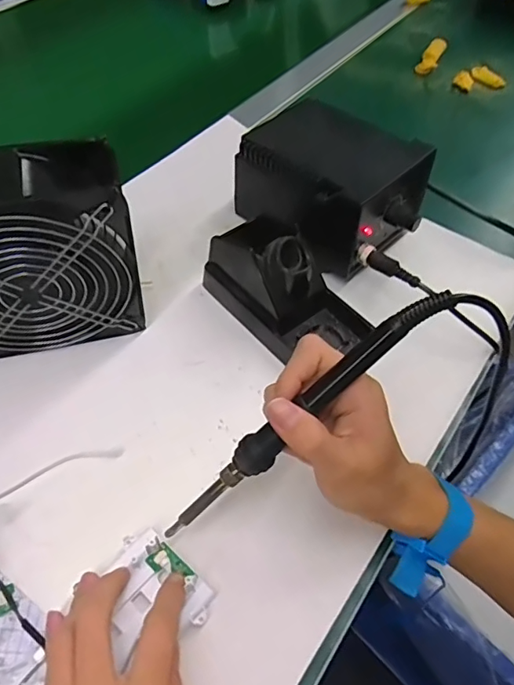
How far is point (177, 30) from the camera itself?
81.4cm

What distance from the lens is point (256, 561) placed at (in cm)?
34.2

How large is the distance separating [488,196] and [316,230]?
12.07 inches

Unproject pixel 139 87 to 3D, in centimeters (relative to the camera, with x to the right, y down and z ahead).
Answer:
(-19.5, -42.1, 85.7)

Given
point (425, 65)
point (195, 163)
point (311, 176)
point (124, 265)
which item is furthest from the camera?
point (425, 65)

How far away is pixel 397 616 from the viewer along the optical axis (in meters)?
0.512

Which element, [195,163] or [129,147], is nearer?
[195,163]

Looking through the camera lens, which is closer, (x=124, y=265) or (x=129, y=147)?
(x=124, y=265)

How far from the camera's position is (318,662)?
29.1cm

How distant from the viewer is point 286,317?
0.413 m

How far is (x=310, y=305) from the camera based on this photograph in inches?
17.03

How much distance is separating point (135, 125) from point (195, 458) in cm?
71.1

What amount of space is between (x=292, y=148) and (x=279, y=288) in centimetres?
12.8

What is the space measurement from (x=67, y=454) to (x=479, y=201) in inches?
22.22

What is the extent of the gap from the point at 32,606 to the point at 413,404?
0.373 m

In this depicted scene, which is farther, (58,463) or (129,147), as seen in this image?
(129,147)

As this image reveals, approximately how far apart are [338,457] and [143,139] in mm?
791

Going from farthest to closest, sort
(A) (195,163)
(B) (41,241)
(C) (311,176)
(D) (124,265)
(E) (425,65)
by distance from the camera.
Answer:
(E) (425,65), (A) (195,163), (C) (311,176), (D) (124,265), (B) (41,241)

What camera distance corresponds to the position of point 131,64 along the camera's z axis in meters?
0.837

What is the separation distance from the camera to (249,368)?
408mm

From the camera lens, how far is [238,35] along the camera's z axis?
0.816 meters

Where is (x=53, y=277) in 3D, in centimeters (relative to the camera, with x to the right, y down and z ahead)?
(-13.6, -4.3, 34.0)

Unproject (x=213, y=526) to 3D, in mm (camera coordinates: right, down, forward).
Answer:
(-30, 127, 346)
